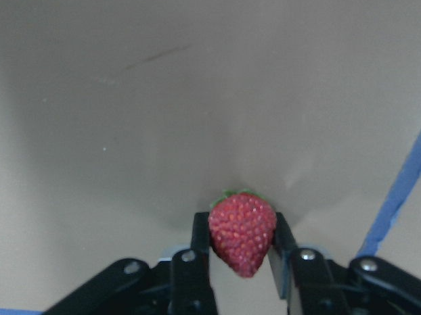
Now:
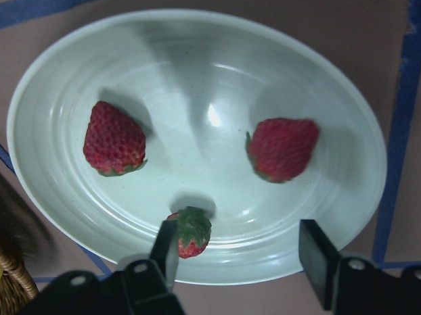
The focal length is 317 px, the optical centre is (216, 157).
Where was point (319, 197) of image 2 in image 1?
out of view
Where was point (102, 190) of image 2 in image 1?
out of view
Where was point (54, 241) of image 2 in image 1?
out of view
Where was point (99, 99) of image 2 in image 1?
out of view
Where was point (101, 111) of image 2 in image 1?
out of view
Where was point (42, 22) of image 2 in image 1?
out of view
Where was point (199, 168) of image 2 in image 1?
out of view
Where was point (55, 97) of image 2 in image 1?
out of view
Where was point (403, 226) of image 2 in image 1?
out of view
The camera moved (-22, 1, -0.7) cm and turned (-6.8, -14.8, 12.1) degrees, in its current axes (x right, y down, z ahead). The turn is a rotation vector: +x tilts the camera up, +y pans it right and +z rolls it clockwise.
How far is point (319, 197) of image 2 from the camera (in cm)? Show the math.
In image 1: out of view, so can't triangulate
Depth by eye ≈ 18.8 cm
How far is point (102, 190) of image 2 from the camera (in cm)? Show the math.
In image 1: out of view, so can't triangulate
Depth by eye ≈ 20.4 cm
